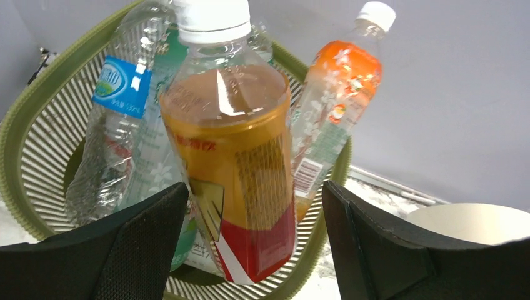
**Tell me where the blue-capped bottle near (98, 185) is, measured from the fingertips: x, y, z in m, camera axes x forward, y left, z up.**
(0.066, 0.128, -0.008)

